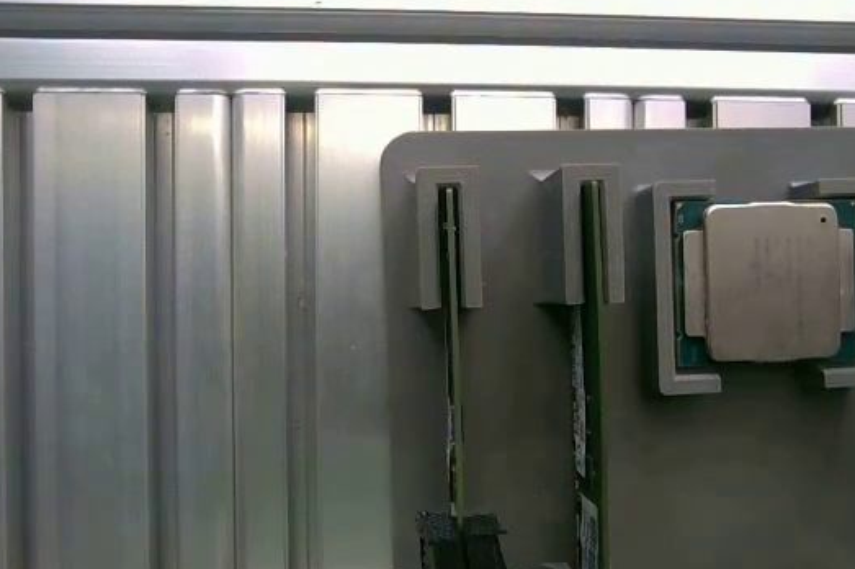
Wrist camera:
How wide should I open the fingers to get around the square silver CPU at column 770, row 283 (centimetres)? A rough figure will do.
About 4 cm.
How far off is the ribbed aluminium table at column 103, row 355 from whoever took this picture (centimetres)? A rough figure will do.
Somewhere near 18 cm.
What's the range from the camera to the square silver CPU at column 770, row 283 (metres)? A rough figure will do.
About 0.17 m from the camera.
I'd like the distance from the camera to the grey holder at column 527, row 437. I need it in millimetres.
I'd estimate 182 mm.
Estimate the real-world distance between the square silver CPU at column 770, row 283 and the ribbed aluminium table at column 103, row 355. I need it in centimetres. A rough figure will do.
About 19 cm apart.
